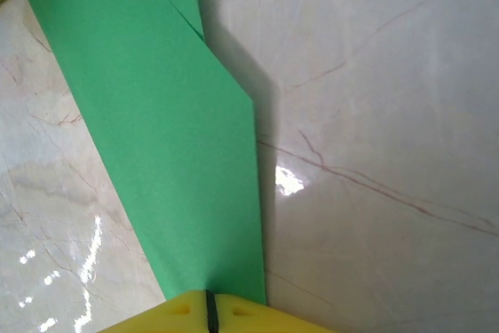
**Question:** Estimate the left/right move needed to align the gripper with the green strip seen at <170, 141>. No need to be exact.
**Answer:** It comes to 1 cm to the left.

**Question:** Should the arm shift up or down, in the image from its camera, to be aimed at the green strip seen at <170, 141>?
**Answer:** Needs to go up.

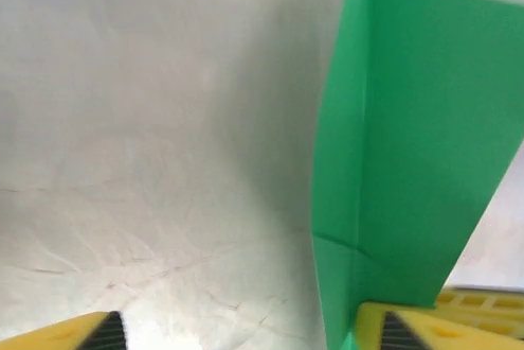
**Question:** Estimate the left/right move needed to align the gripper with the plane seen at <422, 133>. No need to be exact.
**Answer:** It comes to 6 cm to the right.

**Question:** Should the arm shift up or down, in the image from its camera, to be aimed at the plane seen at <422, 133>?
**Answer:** Needs to go up.

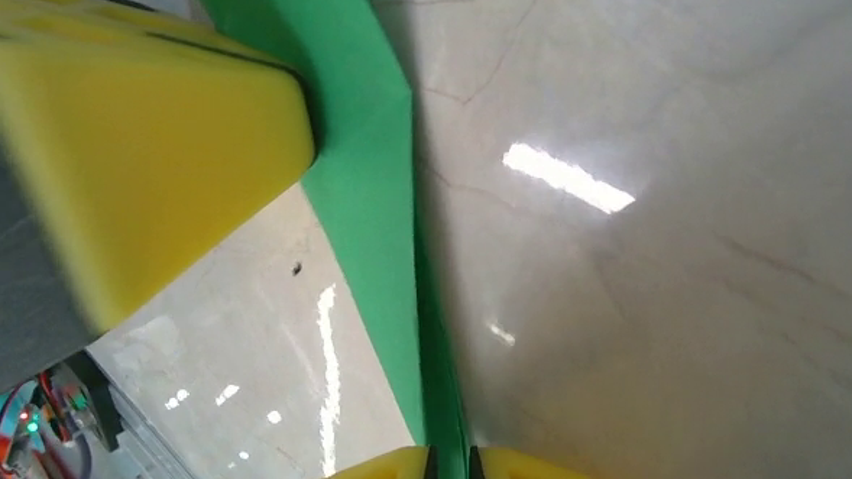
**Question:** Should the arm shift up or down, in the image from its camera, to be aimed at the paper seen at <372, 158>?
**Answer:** Needs to go up.

